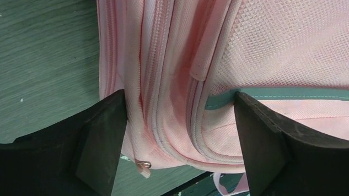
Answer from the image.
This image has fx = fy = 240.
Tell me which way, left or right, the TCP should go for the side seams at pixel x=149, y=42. Left
